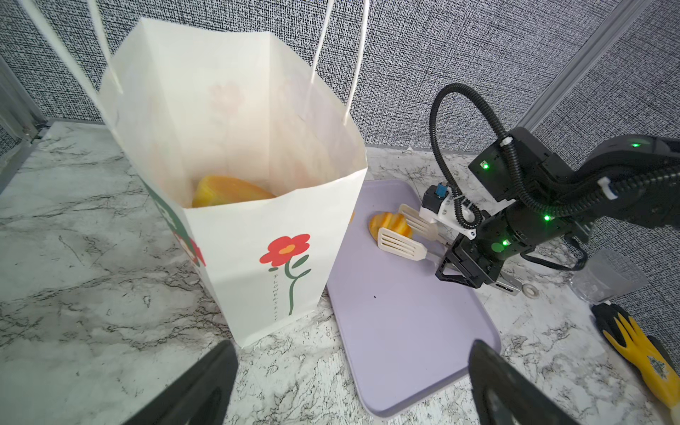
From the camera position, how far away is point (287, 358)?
31.1 centimetres

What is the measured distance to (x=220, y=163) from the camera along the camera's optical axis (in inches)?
12.60

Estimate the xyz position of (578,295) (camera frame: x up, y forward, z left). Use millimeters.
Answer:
(-160, 516, -503)

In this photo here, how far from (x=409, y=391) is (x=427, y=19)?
2.056 feet

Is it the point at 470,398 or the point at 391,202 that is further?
the point at 391,202

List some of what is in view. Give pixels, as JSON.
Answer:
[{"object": "clear plastic cup", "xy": [611, 275]}]

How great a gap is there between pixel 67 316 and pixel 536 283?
769 mm

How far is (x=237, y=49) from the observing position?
236 mm

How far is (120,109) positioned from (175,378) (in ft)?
0.894

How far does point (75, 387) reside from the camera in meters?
0.247

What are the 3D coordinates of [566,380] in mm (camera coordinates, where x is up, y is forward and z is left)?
(-259, 400, -371)

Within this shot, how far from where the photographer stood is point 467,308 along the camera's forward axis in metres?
0.422

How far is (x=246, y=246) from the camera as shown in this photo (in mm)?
149

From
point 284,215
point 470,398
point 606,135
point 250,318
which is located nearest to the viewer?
point 284,215

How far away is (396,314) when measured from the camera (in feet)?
1.253

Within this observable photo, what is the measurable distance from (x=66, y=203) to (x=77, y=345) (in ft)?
0.677

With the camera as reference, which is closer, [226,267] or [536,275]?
[226,267]

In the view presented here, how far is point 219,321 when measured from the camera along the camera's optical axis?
1.031 feet
